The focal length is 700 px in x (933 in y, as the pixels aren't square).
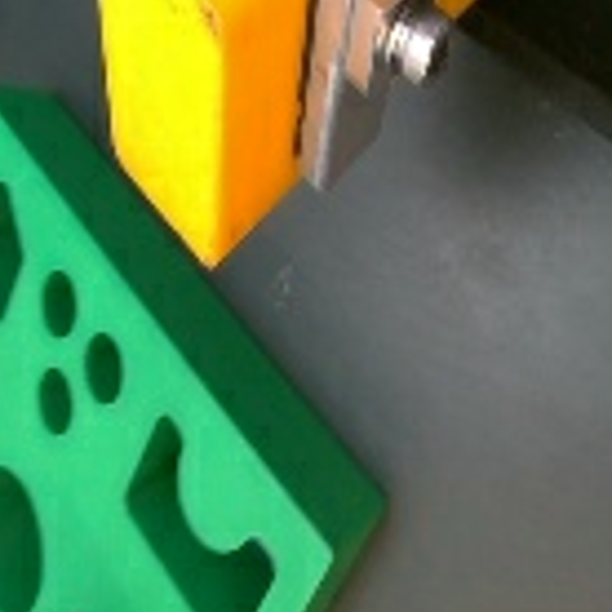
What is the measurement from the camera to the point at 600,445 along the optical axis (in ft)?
0.798

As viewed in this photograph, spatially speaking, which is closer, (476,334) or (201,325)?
(476,334)

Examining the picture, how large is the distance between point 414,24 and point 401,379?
0.173 meters

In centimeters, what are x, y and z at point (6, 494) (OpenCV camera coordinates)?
(-15.0, 7.2, 34.1)

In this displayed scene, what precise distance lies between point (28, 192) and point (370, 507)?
17.3cm

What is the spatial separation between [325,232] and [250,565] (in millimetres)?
109

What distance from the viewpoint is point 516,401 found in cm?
25.5

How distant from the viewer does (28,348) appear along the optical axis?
0.298m

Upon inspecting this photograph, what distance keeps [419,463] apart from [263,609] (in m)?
0.071

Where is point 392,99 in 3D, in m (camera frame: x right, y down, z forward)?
(0.033, -0.059, 0.266)

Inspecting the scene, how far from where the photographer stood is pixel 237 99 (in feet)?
0.371

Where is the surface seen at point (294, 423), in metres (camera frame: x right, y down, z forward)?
(-0.005, 0.034, 0.275)

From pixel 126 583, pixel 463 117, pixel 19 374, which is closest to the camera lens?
pixel 463 117

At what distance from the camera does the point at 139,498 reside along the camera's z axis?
28.2 centimetres

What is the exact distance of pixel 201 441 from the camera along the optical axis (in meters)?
0.256

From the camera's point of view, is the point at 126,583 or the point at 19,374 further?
the point at 19,374

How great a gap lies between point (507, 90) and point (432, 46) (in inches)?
5.86

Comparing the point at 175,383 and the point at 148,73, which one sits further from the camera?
the point at 175,383

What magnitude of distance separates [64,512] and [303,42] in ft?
0.734

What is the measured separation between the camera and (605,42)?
226 millimetres

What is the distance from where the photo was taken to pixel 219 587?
279 mm

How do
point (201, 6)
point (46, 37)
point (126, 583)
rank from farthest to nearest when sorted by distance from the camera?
point (46, 37) > point (126, 583) > point (201, 6)

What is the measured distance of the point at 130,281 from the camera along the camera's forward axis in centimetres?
27.3
